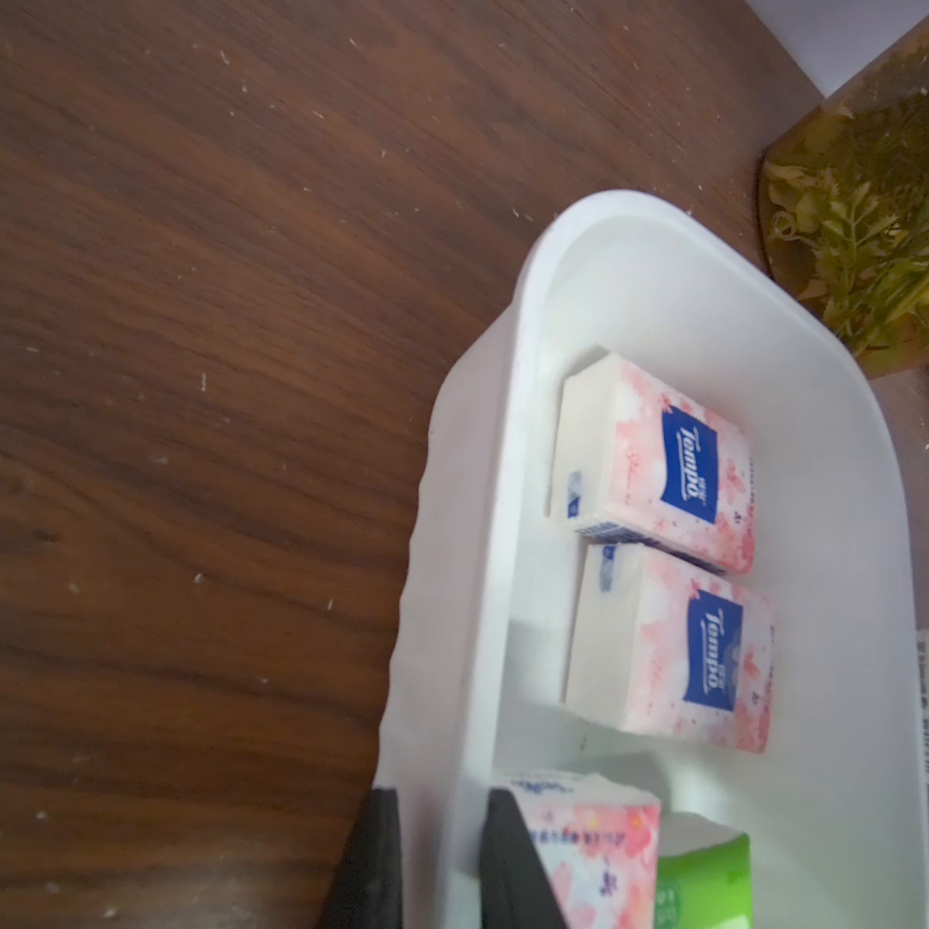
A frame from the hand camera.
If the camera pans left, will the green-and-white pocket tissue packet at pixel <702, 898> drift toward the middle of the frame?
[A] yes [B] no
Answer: [B]
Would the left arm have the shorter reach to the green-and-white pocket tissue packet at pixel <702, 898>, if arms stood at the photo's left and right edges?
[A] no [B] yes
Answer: [A]
